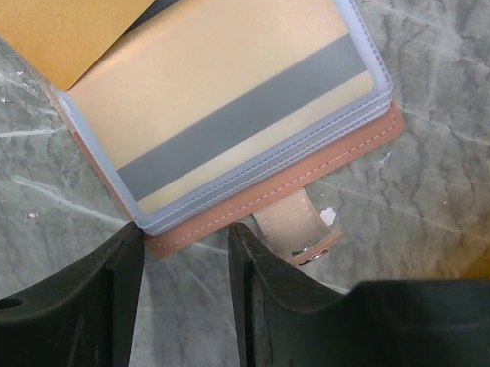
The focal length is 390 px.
Q: gap between jaw tips and the strap at pixel <296, 233> in cm? Answer in a sentence.
A: The distance separating the strap at pixel <296, 233> from the fingertips is 4 cm.
